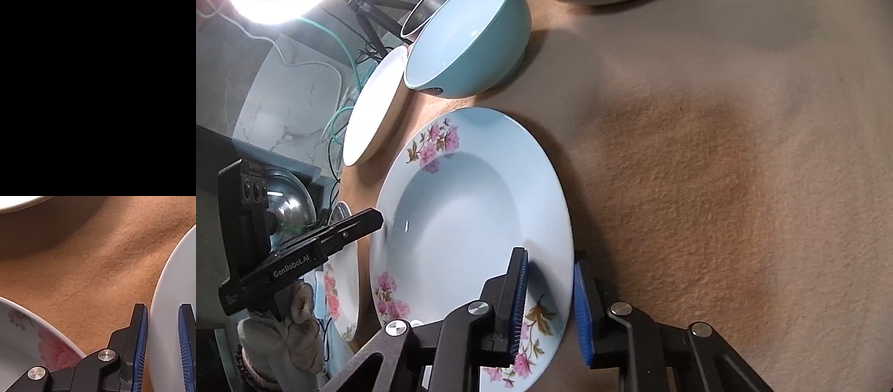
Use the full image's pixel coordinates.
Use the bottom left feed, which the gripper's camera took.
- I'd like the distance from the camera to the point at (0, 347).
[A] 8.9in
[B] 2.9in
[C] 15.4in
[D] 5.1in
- D
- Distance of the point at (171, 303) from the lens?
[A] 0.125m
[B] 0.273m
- A
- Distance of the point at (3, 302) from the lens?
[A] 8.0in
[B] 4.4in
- B
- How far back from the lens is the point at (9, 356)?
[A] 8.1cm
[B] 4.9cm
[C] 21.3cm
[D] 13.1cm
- D
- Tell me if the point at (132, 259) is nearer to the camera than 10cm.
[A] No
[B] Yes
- A
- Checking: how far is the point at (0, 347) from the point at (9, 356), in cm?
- 0.7cm
